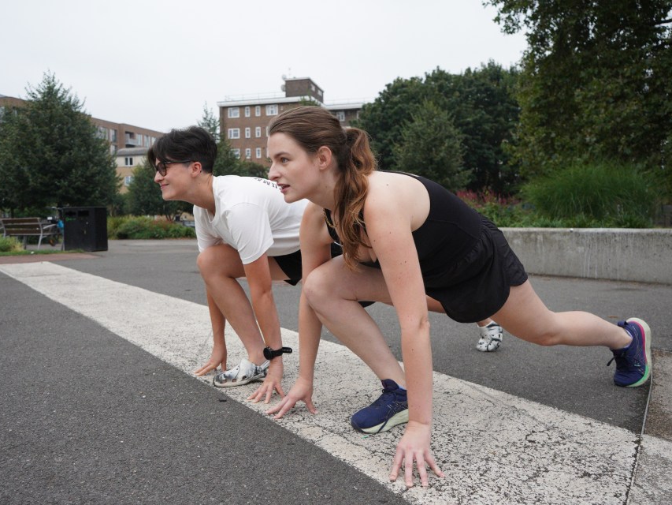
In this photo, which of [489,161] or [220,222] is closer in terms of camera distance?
[220,222]

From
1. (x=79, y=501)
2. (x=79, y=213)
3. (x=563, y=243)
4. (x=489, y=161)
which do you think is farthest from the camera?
(x=489, y=161)

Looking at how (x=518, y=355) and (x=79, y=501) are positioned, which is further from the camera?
(x=518, y=355)

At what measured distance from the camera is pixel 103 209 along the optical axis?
48.0 feet

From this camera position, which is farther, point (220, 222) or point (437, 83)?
point (437, 83)

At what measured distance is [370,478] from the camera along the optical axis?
6.09 feet

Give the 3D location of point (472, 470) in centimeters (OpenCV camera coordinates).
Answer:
(47, 76, 191)

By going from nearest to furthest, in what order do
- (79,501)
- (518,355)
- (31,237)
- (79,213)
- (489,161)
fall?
1. (79,501)
2. (518,355)
3. (79,213)
4. (31,237)
5. (489,161)

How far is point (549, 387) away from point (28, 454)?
7.94ft

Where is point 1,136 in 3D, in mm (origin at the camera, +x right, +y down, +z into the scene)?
(-16836, -5818, 27129)

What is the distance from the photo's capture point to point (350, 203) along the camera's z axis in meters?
1.98

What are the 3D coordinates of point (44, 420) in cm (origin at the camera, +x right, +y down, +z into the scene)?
(-131, 75, 243)

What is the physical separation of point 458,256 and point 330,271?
1.80 feet

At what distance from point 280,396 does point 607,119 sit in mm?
12636

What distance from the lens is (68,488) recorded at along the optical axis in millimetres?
1807

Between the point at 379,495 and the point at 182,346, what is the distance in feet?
7.71

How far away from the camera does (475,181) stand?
4446cm

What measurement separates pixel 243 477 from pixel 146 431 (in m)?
0.64

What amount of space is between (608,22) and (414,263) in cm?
1483

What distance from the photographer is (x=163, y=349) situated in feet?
12.1

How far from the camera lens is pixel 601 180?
8.45m

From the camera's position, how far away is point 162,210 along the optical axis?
4056 centimetres

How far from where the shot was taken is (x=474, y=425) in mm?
2326
